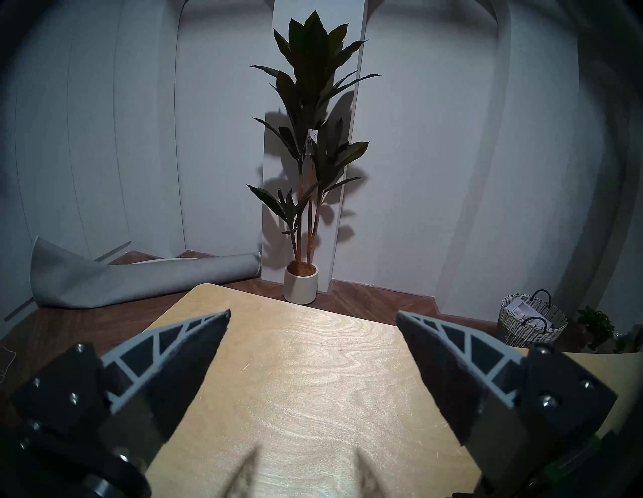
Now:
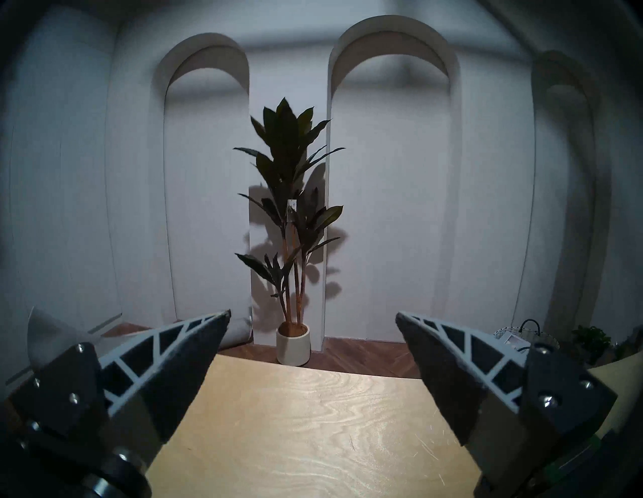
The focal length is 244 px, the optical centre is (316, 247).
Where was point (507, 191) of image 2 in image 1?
[544, 152]
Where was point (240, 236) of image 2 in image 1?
[253, 167]
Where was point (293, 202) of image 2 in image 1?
[315, 133]
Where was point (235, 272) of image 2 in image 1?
[246, 204]
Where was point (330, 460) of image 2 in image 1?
[351, 422]
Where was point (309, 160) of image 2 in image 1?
[336, 85]
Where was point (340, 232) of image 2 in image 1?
[361, 172]
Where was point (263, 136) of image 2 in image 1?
[286, 53]
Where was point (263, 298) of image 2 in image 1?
[274, 234]
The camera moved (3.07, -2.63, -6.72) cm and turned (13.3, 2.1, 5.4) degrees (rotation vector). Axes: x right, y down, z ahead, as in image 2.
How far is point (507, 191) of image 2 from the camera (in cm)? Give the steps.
Same point in image 1: (544, 152)
Lens distortion: too large to triangulate
Estimated depth ≈ 133.9 cm
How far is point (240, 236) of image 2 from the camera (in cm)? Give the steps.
Same point in image 1: (253, 167)
Lens distortion: small
Corrected for the turn = (253, 167) rotated by (-13.3, -2.1, -5.4) degrees = (242, 232)
Shift in y = 232 - 236 = -4 px, too small to triangulate
Estimated depth ≈ 181.0 cm
